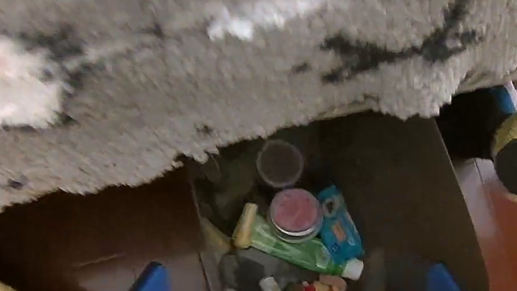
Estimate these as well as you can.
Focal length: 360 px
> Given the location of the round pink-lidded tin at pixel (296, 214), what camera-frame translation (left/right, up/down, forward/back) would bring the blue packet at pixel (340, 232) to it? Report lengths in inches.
Left 2.2 in / up 0.9 in / back 0.2 in
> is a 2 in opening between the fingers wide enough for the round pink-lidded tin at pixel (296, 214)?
No
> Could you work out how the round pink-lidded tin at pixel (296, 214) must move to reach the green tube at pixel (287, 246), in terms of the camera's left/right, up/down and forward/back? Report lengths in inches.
Left 0.4 in / down 1.5 in / back 0.0 in
